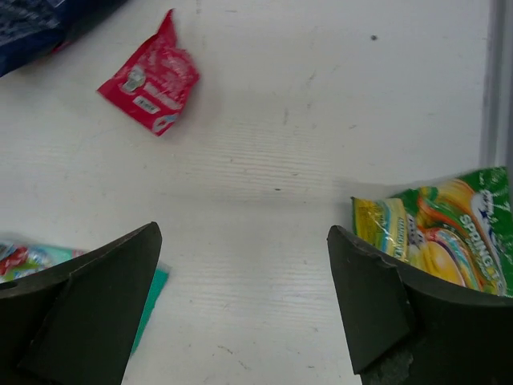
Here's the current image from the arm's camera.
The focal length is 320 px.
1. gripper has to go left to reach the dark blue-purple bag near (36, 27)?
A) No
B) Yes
B) Yes
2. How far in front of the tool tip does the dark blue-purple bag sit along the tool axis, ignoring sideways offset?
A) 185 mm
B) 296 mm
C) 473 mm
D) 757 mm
A) 185 mm
